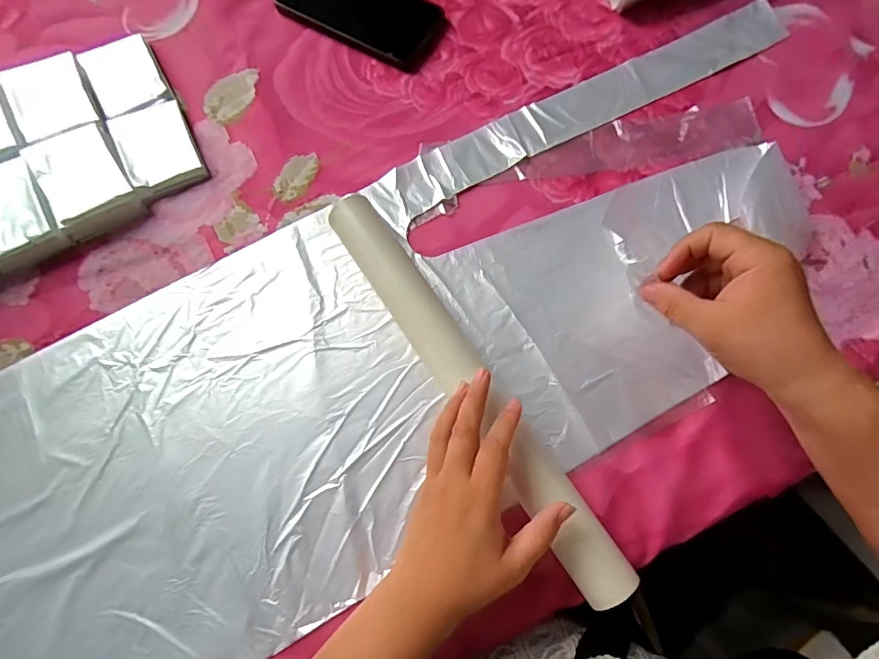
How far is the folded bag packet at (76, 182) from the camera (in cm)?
37.8
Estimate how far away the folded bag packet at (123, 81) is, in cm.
40.5
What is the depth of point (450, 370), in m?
0.315
